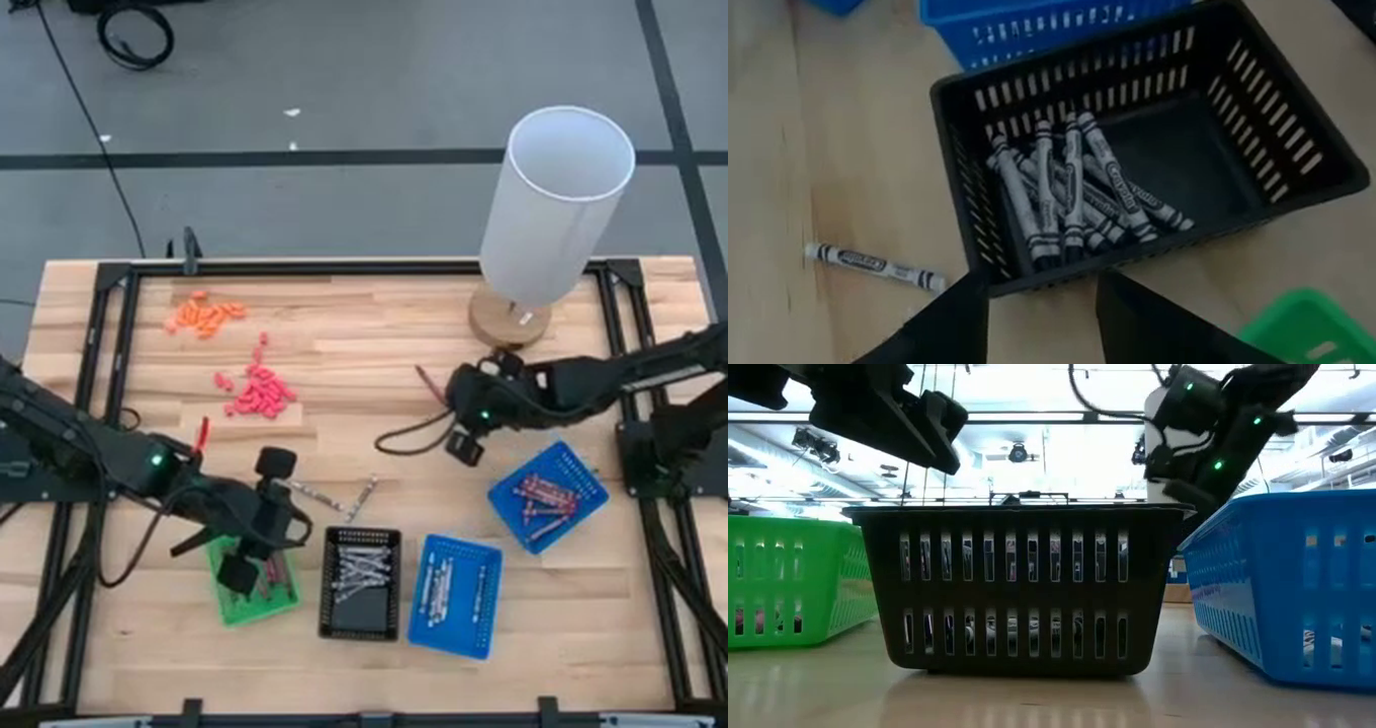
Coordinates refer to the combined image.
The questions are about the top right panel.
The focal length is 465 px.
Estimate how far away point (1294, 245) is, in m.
0.218
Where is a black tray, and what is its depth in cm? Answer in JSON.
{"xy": [1288, 123], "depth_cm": 20.2}
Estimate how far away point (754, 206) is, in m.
0.277
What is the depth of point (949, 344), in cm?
6.9
